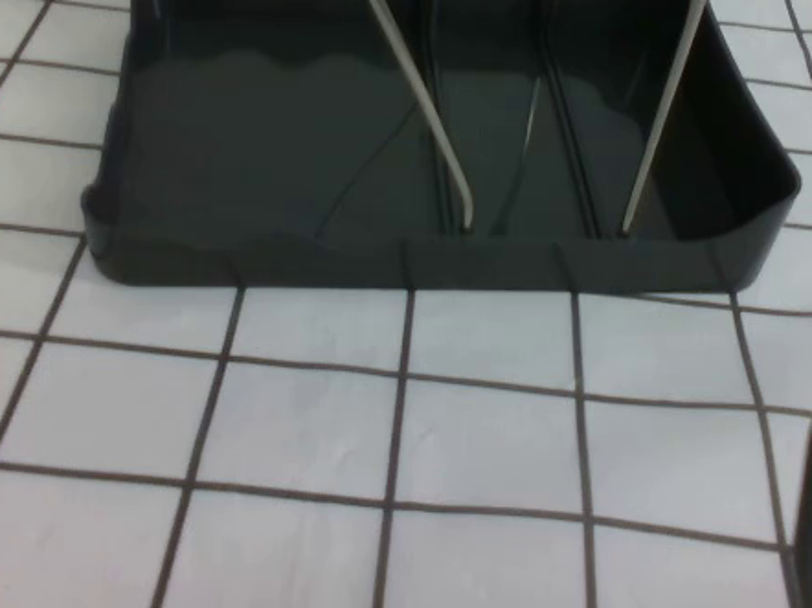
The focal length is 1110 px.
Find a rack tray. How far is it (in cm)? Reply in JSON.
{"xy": [283, 151], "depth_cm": 37.8}
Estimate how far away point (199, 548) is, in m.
0.27
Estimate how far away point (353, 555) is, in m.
0.27
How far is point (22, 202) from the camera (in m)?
0.35
